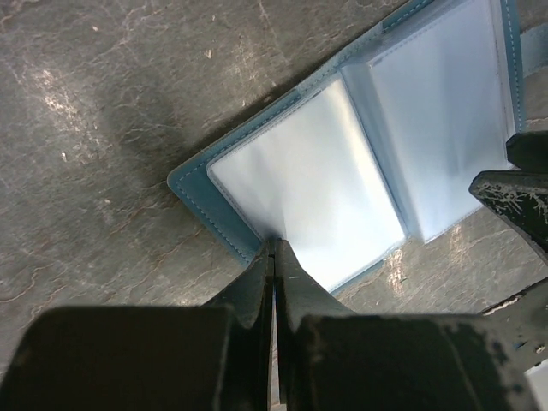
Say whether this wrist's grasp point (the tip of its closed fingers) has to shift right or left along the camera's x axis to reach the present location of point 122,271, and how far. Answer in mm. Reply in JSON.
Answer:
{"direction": "left", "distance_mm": 61}

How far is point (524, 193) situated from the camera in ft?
0.425

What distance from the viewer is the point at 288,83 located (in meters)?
0.126

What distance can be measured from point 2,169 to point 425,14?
156 mm

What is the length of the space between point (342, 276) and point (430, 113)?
0.279 ft

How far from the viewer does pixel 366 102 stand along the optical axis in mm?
129

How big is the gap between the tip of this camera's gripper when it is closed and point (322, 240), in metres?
0.023

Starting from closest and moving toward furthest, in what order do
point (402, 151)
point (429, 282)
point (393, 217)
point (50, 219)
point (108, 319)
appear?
point (108, 319), point (50, 219), point (402, 151), point (393, 217), point (429, 282)

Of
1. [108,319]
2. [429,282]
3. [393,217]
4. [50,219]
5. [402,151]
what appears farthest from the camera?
[429,282]

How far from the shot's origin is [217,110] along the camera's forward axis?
0.121 meters

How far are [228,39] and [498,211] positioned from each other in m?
0.130

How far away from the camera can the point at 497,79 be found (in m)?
0.140

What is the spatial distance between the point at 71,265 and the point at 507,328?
31.0 centimetres

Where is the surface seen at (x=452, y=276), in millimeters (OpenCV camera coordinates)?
(112, 46, 215)

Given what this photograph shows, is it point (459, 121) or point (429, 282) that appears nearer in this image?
point (459, 121)

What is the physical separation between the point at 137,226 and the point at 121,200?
0.012 meters

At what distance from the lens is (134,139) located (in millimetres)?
116

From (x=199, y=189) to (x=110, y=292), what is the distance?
0.058m

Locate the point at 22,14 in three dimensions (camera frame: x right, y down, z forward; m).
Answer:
(-0.071, -0.053, 0.092)

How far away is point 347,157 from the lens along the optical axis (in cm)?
14.0

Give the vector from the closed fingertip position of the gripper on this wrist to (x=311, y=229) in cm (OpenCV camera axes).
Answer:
(1.6, -1.0, 0.0)

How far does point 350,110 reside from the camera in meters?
0.132

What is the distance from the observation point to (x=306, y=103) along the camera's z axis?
0.126 m

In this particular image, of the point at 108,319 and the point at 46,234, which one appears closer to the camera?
the point at 108,319

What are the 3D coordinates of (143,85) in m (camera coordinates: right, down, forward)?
(-0.045, -0.040, 0.110)

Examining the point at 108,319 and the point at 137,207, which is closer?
the point at 108,319

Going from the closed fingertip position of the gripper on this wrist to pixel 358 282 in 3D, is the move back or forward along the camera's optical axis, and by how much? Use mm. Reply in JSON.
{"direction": "forward", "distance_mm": 37}
